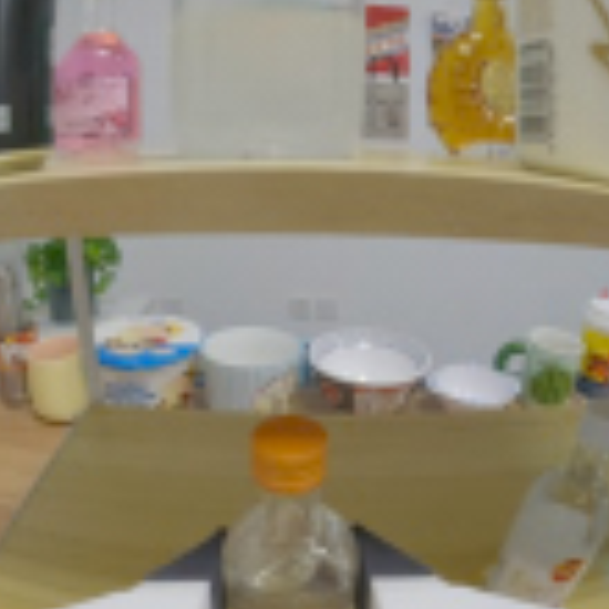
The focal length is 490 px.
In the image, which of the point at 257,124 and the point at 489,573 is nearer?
the point at 257,124

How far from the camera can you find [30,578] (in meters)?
0.16

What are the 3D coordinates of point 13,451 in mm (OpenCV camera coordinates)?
(-339, 175, 477)

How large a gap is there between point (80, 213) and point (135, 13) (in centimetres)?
202.7

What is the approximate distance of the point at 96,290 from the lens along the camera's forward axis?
1.23 meters

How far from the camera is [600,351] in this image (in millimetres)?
578

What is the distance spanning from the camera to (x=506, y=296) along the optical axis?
2.04 meters

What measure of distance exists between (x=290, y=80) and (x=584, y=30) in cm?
7.1

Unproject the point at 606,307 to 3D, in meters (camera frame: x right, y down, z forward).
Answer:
(0.420, 0.004, 0.578)

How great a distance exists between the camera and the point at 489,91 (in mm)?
189

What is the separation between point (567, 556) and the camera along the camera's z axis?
13.4cm

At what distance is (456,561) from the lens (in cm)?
19.2

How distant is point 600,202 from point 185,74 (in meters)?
0.09

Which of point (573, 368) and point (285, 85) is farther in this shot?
point (573, 368)

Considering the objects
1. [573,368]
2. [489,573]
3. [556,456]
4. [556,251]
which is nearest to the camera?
[489,573]

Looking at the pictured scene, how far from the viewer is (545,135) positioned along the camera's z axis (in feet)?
0.34

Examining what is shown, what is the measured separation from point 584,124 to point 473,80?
113mm

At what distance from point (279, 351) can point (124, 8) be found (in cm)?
176.8

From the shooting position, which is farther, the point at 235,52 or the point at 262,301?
the point at 262,301

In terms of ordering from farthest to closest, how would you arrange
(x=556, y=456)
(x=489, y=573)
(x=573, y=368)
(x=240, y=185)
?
(x=573, y=368)
(x=556, y=456)
(x=489, y=573)
(x=240, y=185)

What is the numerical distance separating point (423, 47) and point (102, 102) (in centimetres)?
185.8

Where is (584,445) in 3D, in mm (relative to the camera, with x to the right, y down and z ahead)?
(93, 47, 136)

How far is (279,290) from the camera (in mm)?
2011
